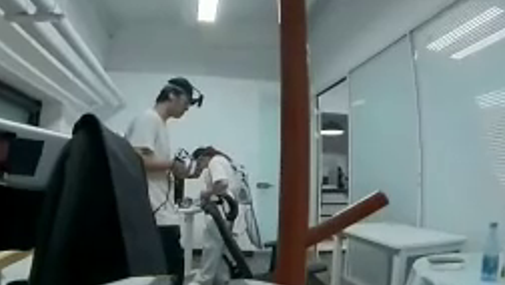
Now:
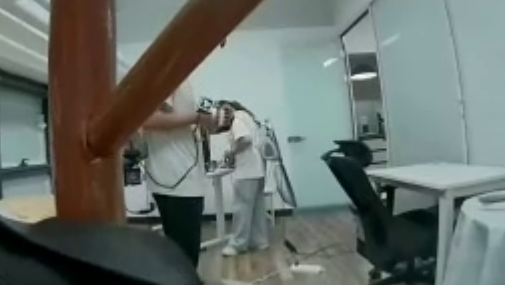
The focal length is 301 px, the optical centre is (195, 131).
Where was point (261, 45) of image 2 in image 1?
[242, 94]
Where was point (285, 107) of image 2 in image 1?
[258, 154]
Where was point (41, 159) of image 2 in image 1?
hidden
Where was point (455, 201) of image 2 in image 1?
[408, 259]
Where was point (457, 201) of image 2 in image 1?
[410, 260]
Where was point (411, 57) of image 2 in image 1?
[380, 124]
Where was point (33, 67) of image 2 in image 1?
[31, 83]
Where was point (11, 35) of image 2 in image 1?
[18, 50]
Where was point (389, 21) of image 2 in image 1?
[363, 87]
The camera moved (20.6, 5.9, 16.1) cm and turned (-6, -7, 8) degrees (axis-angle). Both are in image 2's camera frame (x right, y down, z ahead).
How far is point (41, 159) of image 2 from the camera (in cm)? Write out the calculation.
Same point in image 1: hidden, so can't triangulate
Depth by eye ≈ 299.0 cm
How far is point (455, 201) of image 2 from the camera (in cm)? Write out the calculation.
Same point in image 1: (408, 259)
Lens distortion: too large to triangulate
Depth by eye ≈ 119.7 cm
